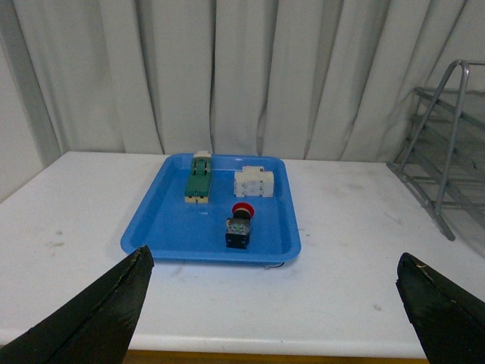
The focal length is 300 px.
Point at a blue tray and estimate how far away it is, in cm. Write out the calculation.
Location: (179, 230)
Edges: (140, 204), (293, 212)
Span in pixels = sqrt((293 - 140)^2 + (212 - 204)^2) = 153 px
Physical span: about 25.8 cm
Depth = focal length * physical span / span in pixels = 300 * 25.8 / 153 = 50.6 cm
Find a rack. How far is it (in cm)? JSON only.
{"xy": [457, 124], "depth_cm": 48.4}
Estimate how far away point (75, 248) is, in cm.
46.2
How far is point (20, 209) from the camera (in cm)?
54.4
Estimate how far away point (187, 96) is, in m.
0.643
